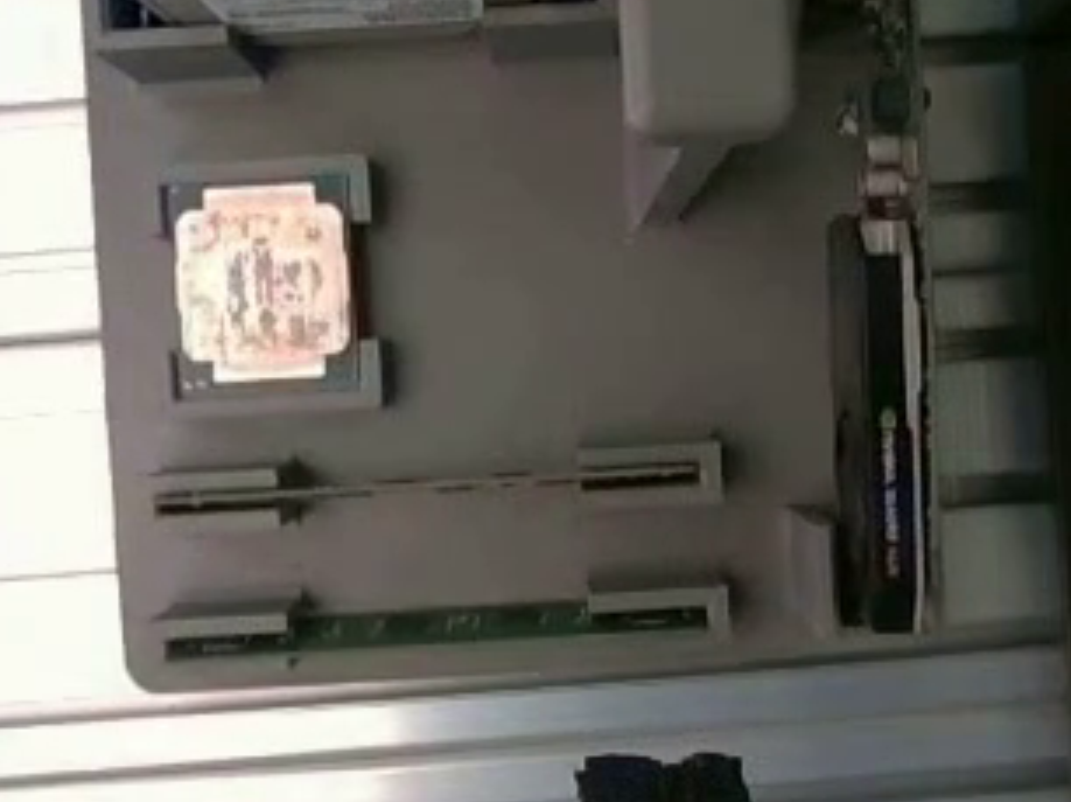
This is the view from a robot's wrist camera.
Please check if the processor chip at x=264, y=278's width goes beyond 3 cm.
yes
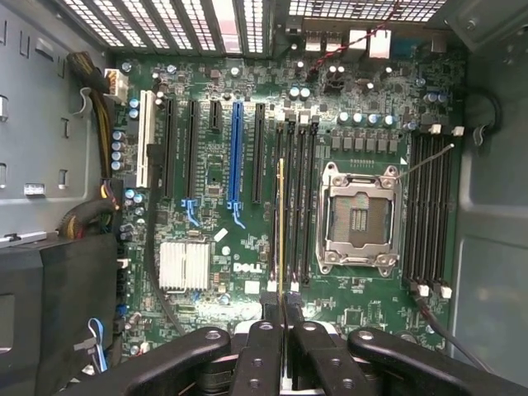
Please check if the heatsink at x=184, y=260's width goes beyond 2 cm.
yes
